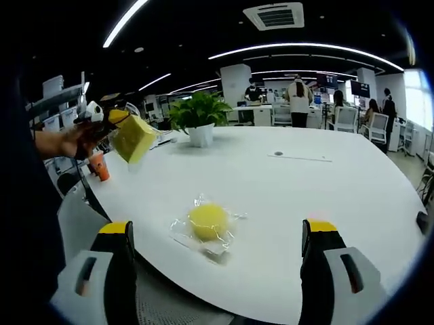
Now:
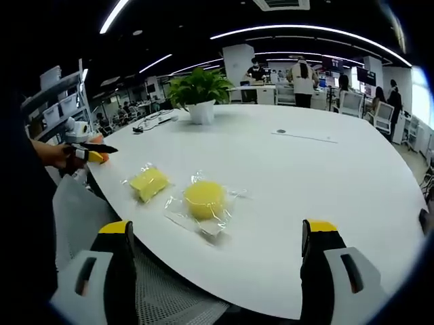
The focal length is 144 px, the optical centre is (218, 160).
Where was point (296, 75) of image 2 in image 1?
[292, 94]
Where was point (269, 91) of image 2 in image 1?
[266, 111]
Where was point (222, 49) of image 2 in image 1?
[219, 69]
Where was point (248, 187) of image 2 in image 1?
[248, 209]
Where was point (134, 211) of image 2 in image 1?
[139, 231]
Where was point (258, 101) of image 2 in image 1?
[255, 121]
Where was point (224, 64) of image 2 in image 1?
[222, 84]
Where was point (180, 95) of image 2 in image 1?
[180, 118]
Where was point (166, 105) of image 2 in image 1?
[165, 126]
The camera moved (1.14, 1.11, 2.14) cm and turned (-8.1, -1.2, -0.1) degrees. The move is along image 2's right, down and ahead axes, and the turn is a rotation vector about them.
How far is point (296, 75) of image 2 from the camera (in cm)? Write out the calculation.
In image 1: (292, 94)
Lens distortion: too large to triangulate
Depth ~ 202.8 cm
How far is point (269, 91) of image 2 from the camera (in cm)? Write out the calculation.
In image 1: (266, 111)
Lens distortion: too large to triangulate
Depth ~ 277.9 cm
